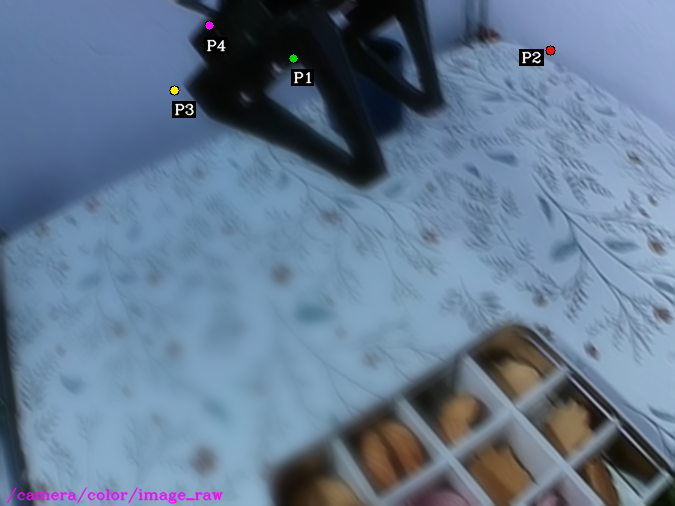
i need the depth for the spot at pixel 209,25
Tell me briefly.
About 20.8 cm.

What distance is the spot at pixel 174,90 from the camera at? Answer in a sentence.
It's 59.0 cm away.

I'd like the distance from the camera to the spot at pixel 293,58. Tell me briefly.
18.7 cm.

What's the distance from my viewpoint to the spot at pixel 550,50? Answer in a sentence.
Its depth is about 64.5 cm.

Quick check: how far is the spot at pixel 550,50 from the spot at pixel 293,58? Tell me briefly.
Around 58.7 cm, point to point.

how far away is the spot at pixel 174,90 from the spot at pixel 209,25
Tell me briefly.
About 41.8 cm apart.

